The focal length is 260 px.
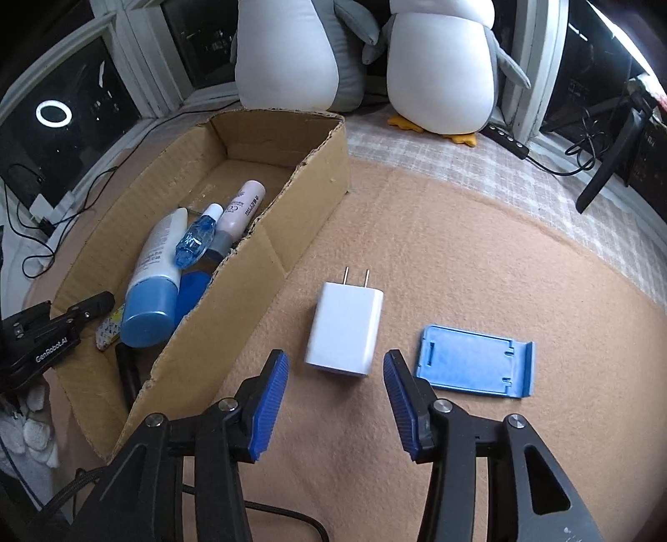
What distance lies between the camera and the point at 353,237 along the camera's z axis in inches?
7.20

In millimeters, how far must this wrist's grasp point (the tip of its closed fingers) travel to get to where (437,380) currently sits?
58

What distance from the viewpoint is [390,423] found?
0.127 m

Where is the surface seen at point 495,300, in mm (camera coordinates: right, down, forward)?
(108, 7, 150)

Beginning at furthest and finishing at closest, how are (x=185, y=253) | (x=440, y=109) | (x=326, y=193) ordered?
(x=440, y=109), (x=326, y=193), (x=185, y=253)

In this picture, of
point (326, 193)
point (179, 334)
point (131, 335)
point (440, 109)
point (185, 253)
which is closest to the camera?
point (179, 334)

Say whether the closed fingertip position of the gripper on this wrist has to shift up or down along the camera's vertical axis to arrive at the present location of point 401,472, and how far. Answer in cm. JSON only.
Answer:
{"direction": "down", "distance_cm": 6.5}

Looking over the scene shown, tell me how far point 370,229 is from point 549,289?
0.489 ft

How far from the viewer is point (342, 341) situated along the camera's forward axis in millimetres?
128

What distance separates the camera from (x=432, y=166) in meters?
0.214

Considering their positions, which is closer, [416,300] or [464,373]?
[464,373]

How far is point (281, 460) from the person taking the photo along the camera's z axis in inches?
4.84

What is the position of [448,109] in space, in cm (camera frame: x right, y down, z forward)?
(11.2, -17.8, 19.1)

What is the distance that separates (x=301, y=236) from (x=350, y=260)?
0.038 meters

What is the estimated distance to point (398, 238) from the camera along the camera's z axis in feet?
0.586

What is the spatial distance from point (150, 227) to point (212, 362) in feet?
0.557

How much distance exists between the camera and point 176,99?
39.9cm

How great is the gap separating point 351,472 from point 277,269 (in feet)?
0.412

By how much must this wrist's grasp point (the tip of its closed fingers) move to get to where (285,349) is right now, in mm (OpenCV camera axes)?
(-31, 0, 23)

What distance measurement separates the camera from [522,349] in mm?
131

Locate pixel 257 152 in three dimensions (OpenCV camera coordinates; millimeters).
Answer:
(-77, -136, 223)

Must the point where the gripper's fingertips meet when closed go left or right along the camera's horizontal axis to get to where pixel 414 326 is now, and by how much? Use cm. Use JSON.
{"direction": "right", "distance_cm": 4.7}

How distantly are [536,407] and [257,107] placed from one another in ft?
1.326

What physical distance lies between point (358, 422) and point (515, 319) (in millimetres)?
122

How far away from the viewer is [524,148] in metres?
0.212

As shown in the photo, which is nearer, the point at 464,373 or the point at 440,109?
the point at 464,373

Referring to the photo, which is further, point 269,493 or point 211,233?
point 211,233
